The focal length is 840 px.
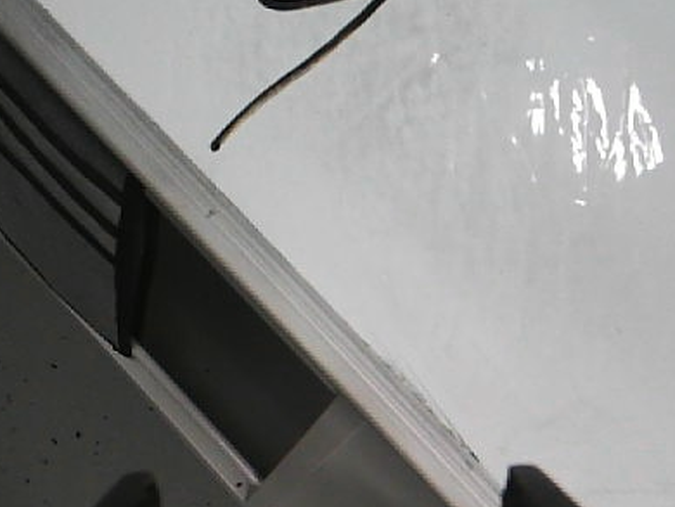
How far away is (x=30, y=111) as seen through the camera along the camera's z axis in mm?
482

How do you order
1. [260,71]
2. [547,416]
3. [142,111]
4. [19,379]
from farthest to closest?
[19,379] → [142,111] → [260,71] → [547,416]

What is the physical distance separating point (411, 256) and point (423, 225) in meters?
0.012

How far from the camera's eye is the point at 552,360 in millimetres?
280

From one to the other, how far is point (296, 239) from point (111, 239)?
0.235 meters

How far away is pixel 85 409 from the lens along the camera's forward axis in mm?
1087

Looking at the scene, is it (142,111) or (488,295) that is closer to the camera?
(488,295)

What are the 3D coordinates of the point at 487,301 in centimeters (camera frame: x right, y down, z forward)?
(5.1, 1.6, 28.5)

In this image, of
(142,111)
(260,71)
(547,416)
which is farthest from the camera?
(142,111)

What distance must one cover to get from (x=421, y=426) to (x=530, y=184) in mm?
94

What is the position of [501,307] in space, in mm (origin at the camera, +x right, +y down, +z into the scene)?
(55, 18, 284)

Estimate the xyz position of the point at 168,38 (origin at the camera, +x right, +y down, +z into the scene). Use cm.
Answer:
(-6.2, -7.8, 31.5)

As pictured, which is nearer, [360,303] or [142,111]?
[360,303]

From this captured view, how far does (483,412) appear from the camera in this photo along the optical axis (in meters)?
0.292

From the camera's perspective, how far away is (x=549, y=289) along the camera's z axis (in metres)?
0.276

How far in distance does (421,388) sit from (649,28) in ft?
0.450

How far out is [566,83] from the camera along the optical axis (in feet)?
0.865

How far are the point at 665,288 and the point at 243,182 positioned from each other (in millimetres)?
150

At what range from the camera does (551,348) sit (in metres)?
0.279

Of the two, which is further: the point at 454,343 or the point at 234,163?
the point at 234,163

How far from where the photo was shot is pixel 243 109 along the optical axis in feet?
1.012

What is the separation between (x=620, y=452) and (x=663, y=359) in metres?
0.035

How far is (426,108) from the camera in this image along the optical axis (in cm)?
28.2
